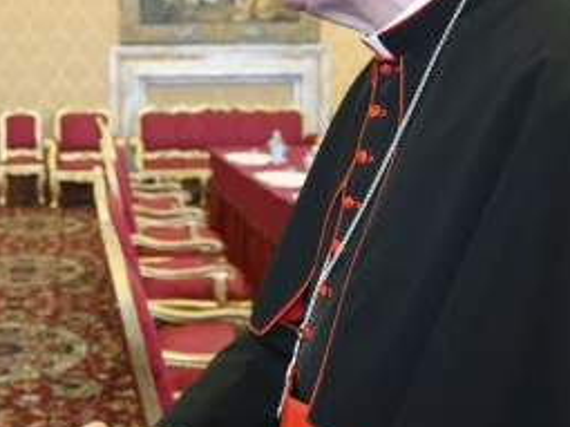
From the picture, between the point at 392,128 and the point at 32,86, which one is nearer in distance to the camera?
the point at 392,128

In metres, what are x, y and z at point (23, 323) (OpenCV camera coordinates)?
(-1.60, 0.67, 5.72)

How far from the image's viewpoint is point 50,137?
11.4 m

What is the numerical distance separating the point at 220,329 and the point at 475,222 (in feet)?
9.33

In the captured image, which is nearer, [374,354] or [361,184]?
[374,354]

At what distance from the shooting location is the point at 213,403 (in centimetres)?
163

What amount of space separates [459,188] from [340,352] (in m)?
0.24

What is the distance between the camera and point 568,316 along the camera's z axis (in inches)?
40.0

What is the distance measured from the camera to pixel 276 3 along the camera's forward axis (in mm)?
11735

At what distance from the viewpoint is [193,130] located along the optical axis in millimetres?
11042

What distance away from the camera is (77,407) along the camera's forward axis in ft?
14.1

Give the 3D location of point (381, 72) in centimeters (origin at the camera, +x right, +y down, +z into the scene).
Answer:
(14, -21, 144)

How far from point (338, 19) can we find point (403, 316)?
547 millimetres

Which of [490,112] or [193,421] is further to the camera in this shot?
[193,421]

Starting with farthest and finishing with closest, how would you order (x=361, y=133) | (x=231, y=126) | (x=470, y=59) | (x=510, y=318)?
(x=231, y=126) > (x=361, y=133) > (x=470, y=59) > (x=510, y=318)

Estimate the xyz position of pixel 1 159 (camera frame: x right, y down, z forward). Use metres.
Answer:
(-3.35, -0.63, 10.88)

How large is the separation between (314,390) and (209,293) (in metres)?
3.58

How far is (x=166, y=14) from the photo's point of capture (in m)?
11.5

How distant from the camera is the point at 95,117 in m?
11.2

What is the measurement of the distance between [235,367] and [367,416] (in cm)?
55

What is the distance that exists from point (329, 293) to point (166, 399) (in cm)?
88

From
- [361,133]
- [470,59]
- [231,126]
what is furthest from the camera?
[231,126]

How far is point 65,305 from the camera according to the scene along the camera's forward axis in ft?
20.2
